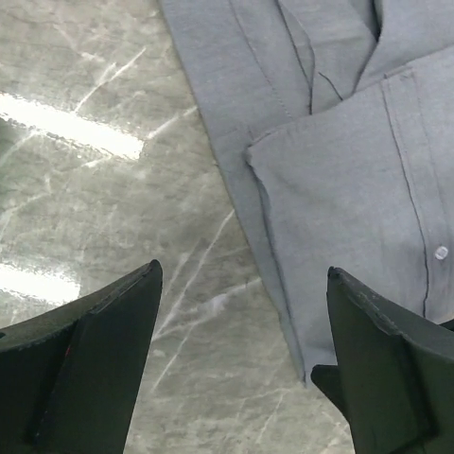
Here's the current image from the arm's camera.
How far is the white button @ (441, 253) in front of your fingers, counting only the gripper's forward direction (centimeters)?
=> ~9.9 centimeters
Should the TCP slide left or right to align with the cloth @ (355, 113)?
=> Right
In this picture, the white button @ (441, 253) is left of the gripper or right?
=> Right
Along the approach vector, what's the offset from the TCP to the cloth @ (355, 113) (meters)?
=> ~0.160 meters
